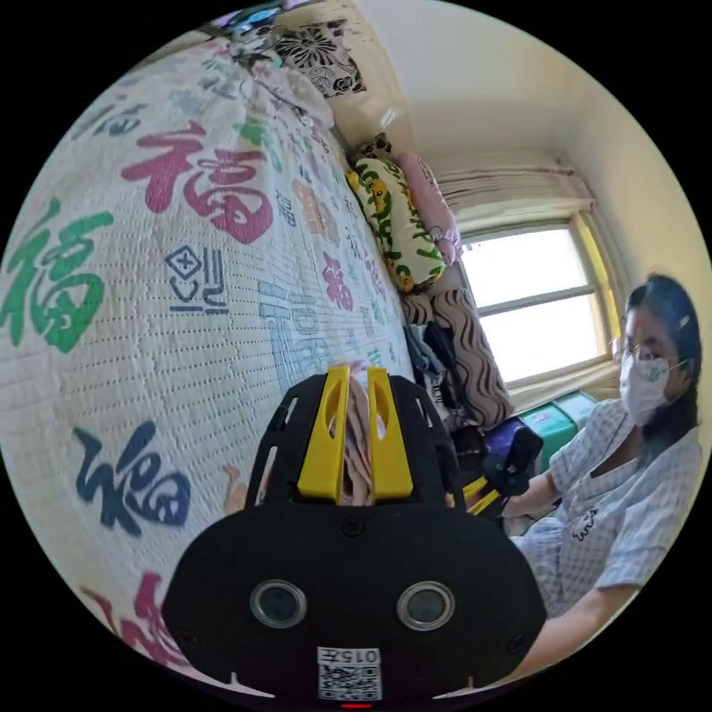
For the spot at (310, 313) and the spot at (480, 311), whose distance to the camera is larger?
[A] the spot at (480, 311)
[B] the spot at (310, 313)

A

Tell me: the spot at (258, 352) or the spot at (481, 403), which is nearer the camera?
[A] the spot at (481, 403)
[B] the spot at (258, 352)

B

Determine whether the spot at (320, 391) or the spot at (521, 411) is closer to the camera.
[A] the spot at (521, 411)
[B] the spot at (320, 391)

B

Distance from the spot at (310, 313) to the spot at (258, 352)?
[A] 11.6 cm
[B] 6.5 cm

A

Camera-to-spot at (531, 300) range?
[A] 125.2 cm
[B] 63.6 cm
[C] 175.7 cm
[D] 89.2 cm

A

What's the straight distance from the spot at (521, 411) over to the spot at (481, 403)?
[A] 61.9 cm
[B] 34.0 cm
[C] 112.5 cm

B

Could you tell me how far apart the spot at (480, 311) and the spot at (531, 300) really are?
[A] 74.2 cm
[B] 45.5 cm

B

